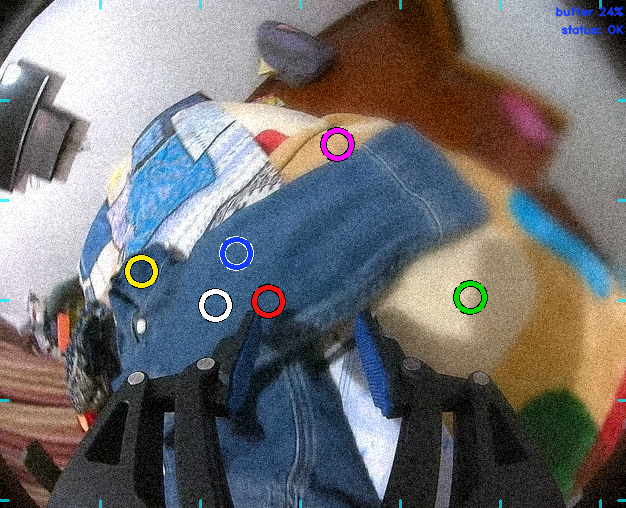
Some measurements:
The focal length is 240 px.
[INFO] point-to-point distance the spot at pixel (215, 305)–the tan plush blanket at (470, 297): 6.5 inches
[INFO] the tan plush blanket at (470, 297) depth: 4.4 inches
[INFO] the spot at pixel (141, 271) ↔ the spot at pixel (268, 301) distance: 10.2 inches
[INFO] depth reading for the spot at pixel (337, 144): 8.2 inches
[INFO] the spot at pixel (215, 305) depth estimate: 6.5 inches
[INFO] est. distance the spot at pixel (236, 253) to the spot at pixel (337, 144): 5.4 inches
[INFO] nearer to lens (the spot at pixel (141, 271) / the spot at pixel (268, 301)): the spot at pixel (268, 301)
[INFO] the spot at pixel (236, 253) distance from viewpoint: 6.6 inches
